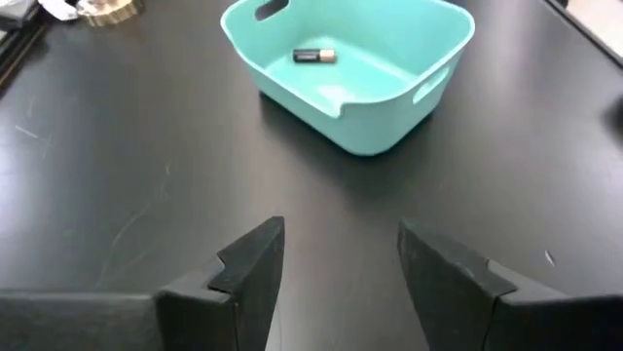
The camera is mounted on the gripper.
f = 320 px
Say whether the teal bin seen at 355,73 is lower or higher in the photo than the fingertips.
higher

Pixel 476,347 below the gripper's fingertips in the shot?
yes

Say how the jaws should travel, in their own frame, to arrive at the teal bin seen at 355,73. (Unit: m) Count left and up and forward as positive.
[-0.040, +0.045, +0.314]

